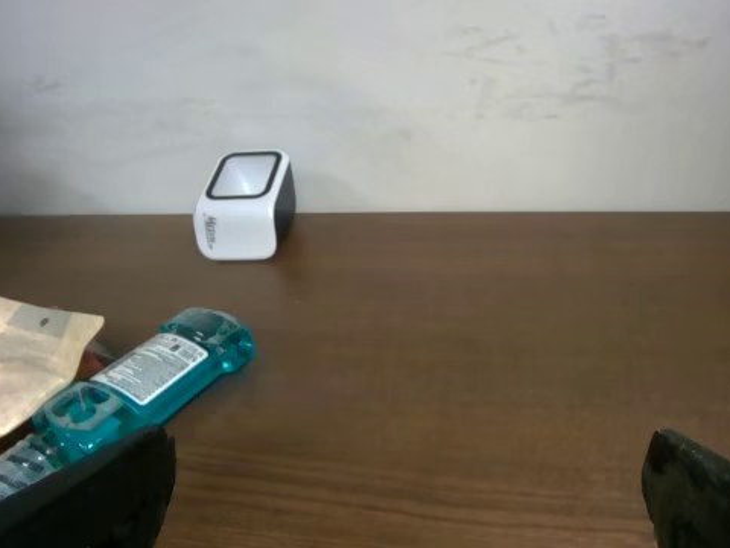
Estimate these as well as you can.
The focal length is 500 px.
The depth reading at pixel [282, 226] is 565 millimetres.
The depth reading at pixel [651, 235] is 513 millimetres.
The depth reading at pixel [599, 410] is 314 millimetres.
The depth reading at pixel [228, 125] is 631 millimetres.
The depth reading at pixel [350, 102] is 585 millimetres.
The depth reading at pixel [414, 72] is 551 millimetres.
